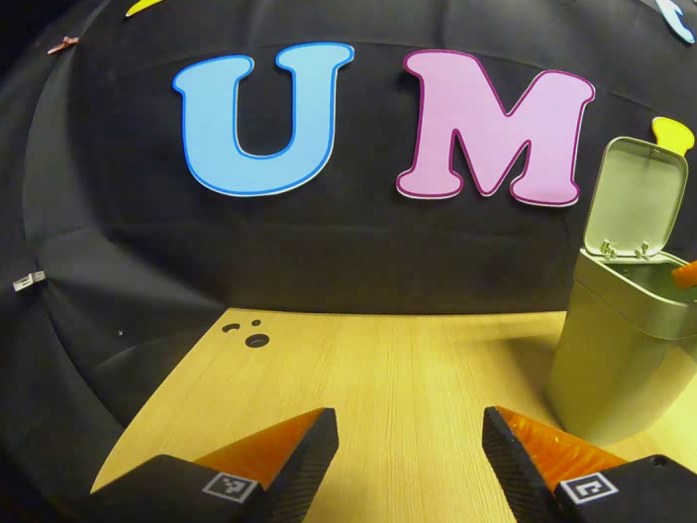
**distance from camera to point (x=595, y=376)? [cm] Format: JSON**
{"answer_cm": 28.6}

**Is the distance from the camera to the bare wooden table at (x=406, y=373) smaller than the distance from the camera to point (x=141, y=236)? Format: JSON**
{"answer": true}

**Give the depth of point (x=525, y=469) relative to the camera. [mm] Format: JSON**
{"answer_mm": 72}

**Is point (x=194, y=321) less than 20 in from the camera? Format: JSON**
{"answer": false}

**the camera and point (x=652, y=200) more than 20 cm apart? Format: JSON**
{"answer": true}

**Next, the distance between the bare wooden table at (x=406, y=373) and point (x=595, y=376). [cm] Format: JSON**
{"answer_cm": 31.7}

